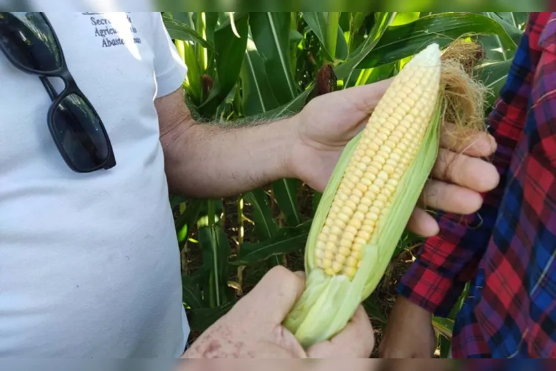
For this image, determine the depth of the sunglasses lens located at (80,133). Answer in centimetres. Round it.
Answer:
That's 56 centimetres.
Give me the direct distance from the green husk located at (377,255) to the sunglasses lens located at (80,133). Answer in centimetres. Round it.
Answer:
Roughly 26 centimetres in a straight line.
Depth reading at the green husk in centimetres? Round it.
Answer:
55 centimetres.
Please tell me the depth of the spot at pixel (16,18) as seen from the camera. Answer in centimetres. Round it.
Answer:
Somewhere near 53 centimetres.
I need the actual distance from the spot at pixel (16,18) to the spot at pixel (116,176), not the on-screen one. Answer in centimetres. Round it.
Answer:
Looks like 15 centimetres.
Less than 40 centimetres from the camera: is that where the spot at pixel (116,176) is?
Answer:
No
Taking depth into account, what's the distance between the spot at pixel (54,98) and the spot at pixel (546,178) in centimetres? Round it.
Answer:
Straight line: 39 centimetres.
What depth would a depth sensor at the camera report for the spot at pixel (54,98) in centimetres? Round it.
Answer:
About 55 centimetres from the camera.
